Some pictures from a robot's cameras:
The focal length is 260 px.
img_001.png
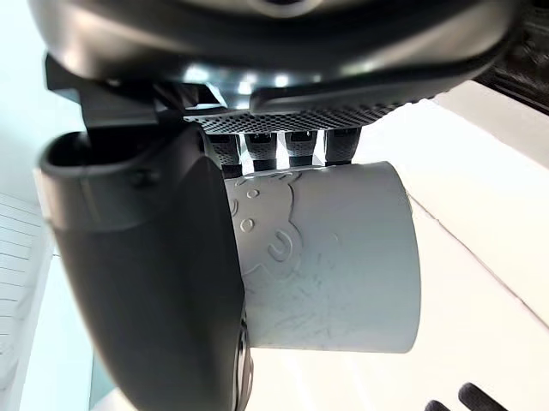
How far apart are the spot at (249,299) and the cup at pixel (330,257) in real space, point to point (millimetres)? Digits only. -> 31
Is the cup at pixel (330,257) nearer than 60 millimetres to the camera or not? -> Nope.
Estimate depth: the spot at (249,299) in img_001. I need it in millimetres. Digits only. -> 87
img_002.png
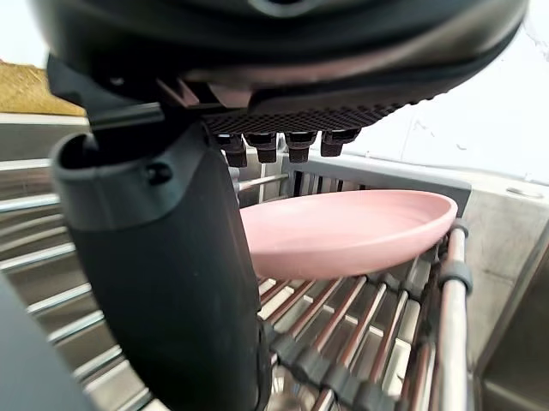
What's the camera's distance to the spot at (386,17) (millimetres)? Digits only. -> 39
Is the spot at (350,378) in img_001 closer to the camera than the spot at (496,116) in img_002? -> Nope.
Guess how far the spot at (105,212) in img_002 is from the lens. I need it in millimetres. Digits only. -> 45
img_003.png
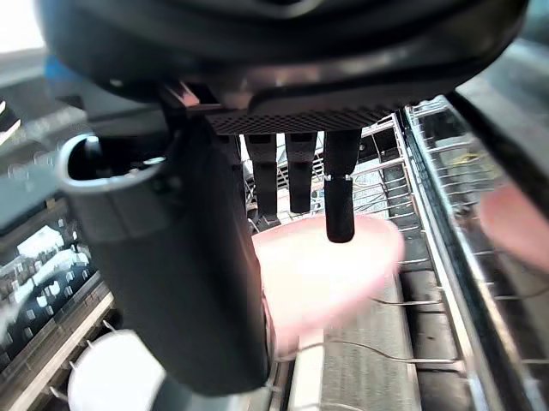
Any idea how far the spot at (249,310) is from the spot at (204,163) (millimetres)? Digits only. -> 41
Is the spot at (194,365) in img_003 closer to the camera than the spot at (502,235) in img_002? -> Yep.
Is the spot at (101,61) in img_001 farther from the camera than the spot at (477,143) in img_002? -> Nope.
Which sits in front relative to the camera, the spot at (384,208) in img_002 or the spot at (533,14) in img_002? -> spot at (384,208) in img_002
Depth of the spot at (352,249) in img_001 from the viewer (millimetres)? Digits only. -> 88
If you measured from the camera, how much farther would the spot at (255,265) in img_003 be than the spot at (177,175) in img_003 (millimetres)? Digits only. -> 27
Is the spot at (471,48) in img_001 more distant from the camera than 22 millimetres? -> Yep.
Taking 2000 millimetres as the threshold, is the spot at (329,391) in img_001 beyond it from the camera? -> Nope.
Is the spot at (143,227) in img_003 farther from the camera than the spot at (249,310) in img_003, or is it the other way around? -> spot at (249,310) in img_003
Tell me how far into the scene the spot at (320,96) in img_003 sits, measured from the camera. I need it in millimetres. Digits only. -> 60
